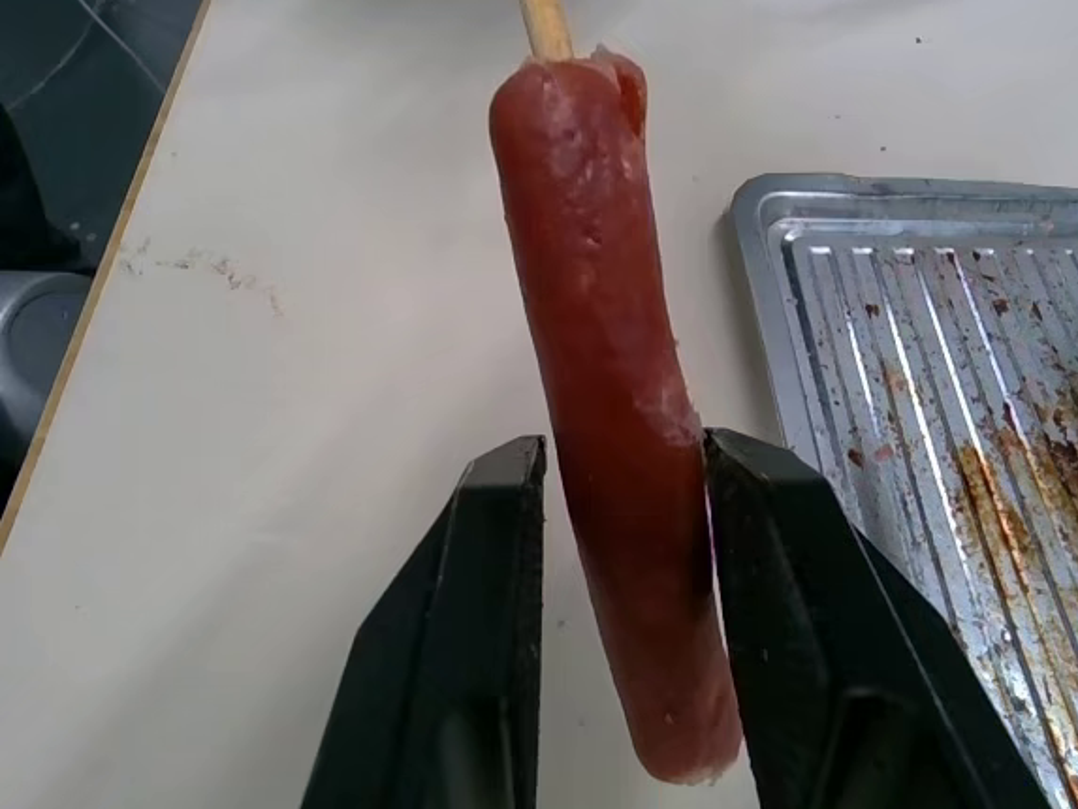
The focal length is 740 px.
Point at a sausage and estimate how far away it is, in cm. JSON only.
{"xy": [567, 121], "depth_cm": 7.8}
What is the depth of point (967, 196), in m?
0.214
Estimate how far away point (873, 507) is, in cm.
17.1
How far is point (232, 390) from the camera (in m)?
0.183
